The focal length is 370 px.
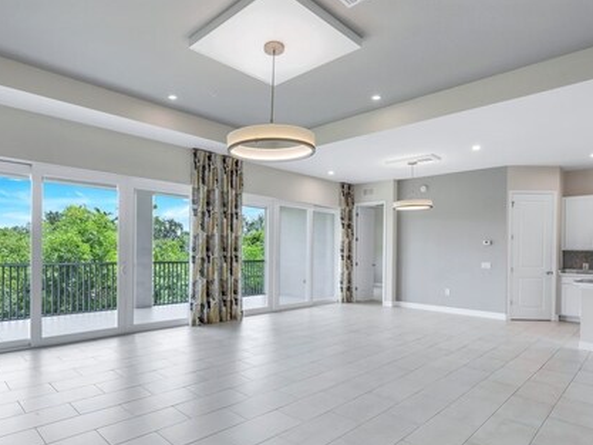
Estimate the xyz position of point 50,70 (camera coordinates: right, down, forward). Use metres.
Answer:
(-2.78, -1.70, 4.12)

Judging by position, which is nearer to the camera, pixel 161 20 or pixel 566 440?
pixel 566 440

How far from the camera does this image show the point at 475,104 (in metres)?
4.66

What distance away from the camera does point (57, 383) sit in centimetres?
325

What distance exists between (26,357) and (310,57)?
455 centimetres

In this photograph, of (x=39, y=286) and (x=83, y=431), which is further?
(x=39, y=286)

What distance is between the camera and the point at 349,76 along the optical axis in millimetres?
4467

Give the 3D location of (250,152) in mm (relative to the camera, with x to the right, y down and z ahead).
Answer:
(-483, -695, 3860)

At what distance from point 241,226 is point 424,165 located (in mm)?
3750

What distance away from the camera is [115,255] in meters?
5.27

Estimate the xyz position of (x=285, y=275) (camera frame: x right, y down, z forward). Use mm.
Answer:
(-287, 1204, 8289)

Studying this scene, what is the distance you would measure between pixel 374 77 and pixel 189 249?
3786mm

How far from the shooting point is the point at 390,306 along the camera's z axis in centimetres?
882

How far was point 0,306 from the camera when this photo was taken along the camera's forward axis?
197 inches

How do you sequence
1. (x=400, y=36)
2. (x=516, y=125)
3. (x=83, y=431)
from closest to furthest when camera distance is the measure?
(x=83, y=431) < (x=400, y=36) < (x=516, y=125)

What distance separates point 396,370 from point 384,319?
3.18 meters

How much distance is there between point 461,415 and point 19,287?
556 centimetres

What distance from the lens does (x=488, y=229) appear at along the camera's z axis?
791cm

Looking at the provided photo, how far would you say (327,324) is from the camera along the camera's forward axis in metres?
6.48

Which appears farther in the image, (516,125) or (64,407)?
(516,125)

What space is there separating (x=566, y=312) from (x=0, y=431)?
28.9 ft

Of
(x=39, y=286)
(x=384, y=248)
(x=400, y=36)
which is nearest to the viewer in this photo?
(x=400, y=36)

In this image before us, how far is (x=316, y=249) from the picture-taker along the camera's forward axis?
9160 mm
